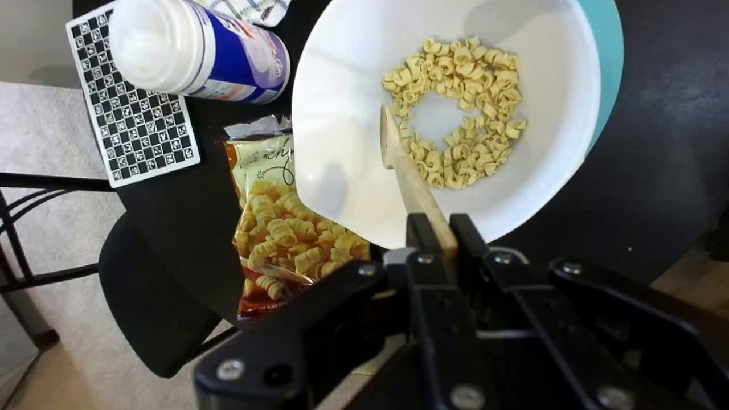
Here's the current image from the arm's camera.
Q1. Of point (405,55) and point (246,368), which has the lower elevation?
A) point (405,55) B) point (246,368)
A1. A)

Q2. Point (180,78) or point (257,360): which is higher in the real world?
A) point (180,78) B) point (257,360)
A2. B)

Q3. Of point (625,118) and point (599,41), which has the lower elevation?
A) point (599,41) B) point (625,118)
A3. B)

